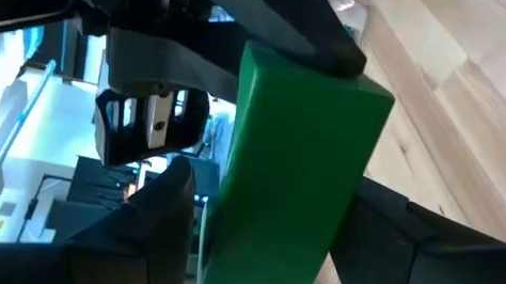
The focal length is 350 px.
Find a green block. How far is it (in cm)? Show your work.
Position in the image: (311, 115)
Edges: (227, 166), (348, 203)
Size in pixels = sqrt((348 - 227)^2 + (203 - 166)^2) = 127 px
True size: about 2.9 cm
Depth = focal length * true size / size in pixels = 350 * 2.9 / 127 = 8.0 cm
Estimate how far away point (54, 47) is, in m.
4.284
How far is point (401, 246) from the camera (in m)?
0.061
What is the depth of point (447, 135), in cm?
30.7
